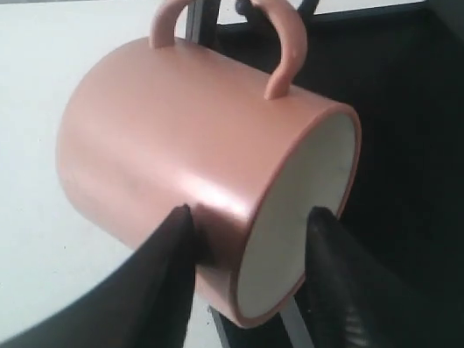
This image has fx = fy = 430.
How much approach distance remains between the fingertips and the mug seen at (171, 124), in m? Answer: 0.017 m
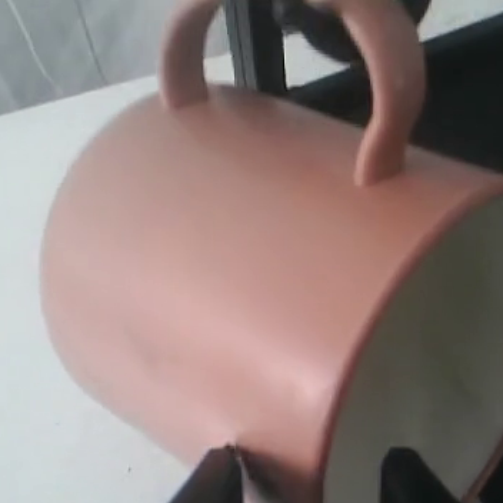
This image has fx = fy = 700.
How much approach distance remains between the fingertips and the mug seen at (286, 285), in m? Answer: 0.009 m
